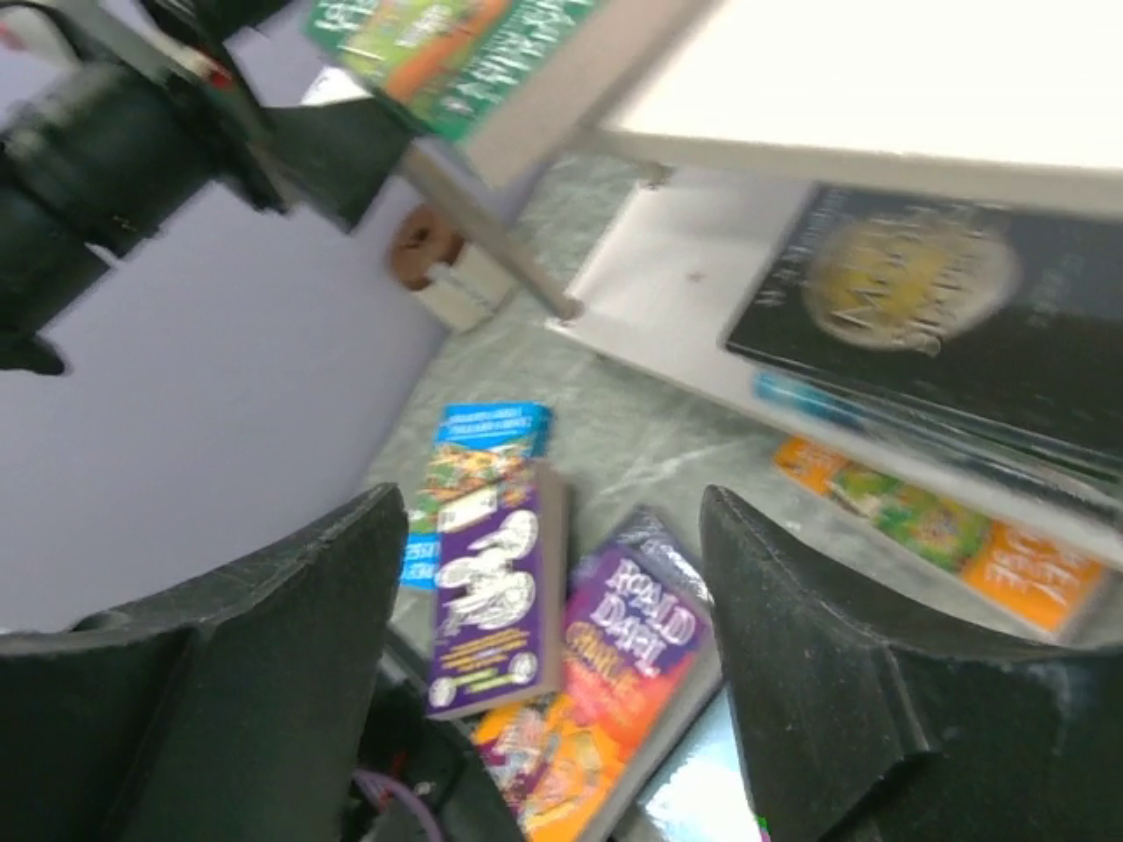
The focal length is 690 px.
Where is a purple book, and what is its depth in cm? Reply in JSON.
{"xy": [500, 570], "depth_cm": 58.5}
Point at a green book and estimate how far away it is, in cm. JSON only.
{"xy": [504, 78], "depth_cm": 23.3}
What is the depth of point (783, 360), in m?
0.402
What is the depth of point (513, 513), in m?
0.604
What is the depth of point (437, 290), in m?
0.782
